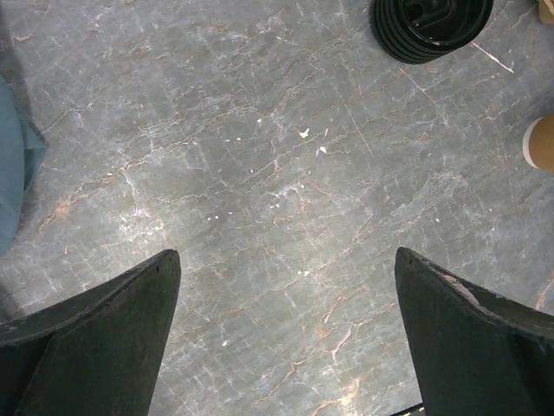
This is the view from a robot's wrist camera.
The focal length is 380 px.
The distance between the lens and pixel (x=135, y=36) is three hundred twenty-six millimetres.
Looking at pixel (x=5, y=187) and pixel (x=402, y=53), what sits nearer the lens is pixel (x=5, y=187).
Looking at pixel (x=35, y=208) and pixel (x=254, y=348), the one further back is pixel (x=254, y=348).
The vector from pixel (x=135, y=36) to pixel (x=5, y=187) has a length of one hundred sixty-one millimetres.
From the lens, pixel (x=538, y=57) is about four hundred fifteen millimetres away.
